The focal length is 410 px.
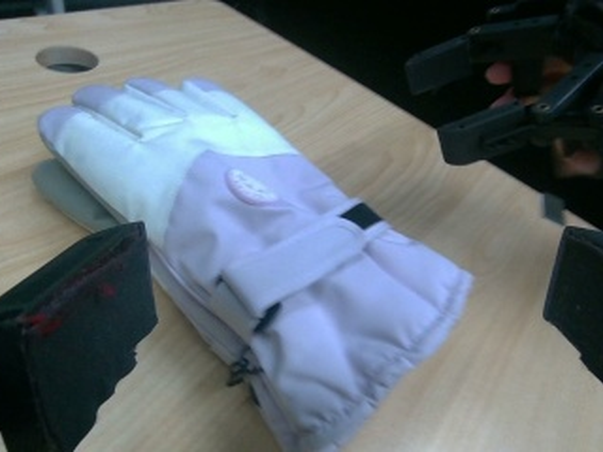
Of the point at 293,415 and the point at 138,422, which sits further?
the point at 138,422

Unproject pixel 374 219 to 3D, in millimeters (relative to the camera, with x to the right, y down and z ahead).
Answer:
(37, -3, 207)

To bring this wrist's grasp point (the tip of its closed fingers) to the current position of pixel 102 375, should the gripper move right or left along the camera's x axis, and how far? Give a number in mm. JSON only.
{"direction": "left", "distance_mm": 47}

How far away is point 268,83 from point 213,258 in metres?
0.297

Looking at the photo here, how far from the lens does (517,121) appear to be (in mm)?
191

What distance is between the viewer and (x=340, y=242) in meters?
0.189

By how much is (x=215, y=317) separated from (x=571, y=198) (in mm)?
398

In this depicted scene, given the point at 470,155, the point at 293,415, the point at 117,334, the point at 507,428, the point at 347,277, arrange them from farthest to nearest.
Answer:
the point at 507,428 > the point at 470,155 > the point at 347,277 > the point at 293,415 > the point at 117,334

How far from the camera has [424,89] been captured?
268mm

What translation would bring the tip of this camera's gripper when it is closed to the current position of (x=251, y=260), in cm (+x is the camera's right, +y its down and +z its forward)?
(-3.4, 0.8, 6.2)

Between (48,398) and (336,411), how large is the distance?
11.5 centimetres

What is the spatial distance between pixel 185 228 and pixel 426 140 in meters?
0.319

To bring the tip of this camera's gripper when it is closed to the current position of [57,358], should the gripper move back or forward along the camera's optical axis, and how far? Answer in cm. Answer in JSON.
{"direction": "back", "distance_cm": 5.3}

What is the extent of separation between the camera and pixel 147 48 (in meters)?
0.417

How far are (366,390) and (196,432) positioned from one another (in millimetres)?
86

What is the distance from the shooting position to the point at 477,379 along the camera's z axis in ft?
0.801

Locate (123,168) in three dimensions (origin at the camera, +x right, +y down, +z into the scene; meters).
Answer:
(-0.088, -0.029, 0.203)

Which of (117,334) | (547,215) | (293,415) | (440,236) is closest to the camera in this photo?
(117,334)

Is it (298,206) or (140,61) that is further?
(140,61)

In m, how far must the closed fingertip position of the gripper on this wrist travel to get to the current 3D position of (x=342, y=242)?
0.078

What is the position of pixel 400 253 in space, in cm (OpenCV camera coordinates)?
(4.7, 1.3, 19.3)

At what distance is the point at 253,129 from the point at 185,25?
0.314 meters

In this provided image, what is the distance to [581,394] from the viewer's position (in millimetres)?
254

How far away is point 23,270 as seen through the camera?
221mm

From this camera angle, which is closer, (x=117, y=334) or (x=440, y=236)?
(x=117, y=334)

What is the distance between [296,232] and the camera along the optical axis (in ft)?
0.617

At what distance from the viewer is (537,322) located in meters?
0.288
